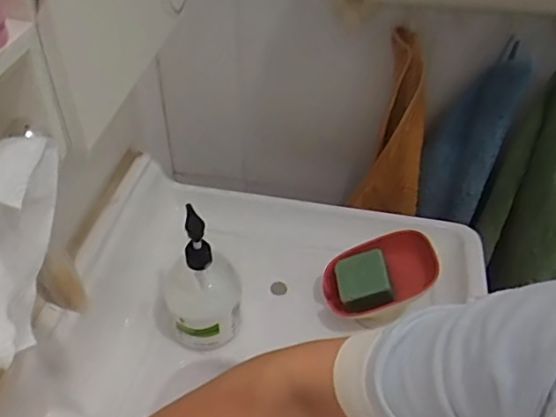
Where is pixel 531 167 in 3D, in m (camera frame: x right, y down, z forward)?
(0.333, -0.054, 0.727)

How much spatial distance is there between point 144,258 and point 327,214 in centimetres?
24.6

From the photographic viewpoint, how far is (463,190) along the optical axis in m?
0.76

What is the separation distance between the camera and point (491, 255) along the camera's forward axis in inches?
32.24

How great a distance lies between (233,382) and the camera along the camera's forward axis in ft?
1.31

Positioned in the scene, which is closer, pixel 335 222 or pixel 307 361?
pixel 307 361

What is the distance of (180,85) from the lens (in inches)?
32.60

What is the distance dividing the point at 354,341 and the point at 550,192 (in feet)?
1.58

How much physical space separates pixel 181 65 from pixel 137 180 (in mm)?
195

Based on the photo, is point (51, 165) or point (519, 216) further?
point (519, 216)

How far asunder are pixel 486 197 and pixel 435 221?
0.10 meters

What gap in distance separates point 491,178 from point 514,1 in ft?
0.91

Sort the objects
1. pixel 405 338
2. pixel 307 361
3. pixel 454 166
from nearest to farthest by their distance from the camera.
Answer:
pixel 405 338 < pixel 307 361 < pixel 454 166

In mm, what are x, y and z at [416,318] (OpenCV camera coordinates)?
(85, 68, 338)

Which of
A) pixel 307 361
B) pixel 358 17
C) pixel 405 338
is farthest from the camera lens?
pixel 358 17

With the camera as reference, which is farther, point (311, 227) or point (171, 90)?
point (171, 90)

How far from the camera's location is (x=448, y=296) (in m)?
0.64

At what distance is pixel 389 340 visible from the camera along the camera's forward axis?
1.095ft

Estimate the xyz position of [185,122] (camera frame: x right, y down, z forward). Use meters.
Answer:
(-0.149, -0.138, 0.881)

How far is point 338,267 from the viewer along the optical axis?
631 mm

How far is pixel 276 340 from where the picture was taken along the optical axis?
65.8 cm

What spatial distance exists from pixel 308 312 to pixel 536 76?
0.39 metres

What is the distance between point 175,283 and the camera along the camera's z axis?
0.60 meters
